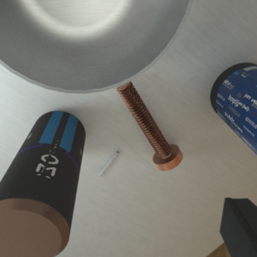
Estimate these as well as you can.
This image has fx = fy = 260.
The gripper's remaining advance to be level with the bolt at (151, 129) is 14.9 cm.
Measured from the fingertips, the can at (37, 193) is 5.9 cm away.
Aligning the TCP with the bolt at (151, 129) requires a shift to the right.
